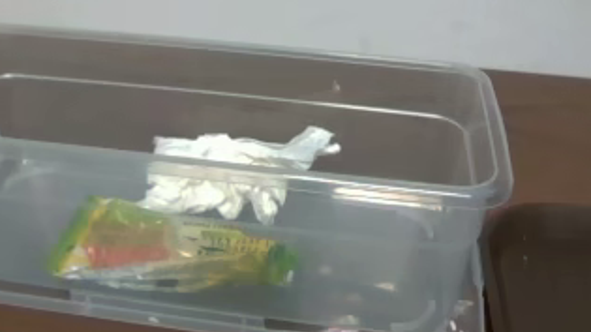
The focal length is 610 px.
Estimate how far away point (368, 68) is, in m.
0.360
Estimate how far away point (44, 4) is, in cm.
66.4
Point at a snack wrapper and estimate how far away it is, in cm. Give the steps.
Pixel: (130, 248)
Endpoints: (64, 234), (291, 276)
Apparent size = √((291 − 64)² + (276 − 234)²) = 231 px
Real size ≈ 11.5 cm
Distance from the camera = focal length × real size ÷ apparent size = 610 × 11.5 ÷ 231 = 30.4 cm
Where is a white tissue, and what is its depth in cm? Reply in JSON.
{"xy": [179, 194], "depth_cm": 27.3}
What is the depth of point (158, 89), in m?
0.390
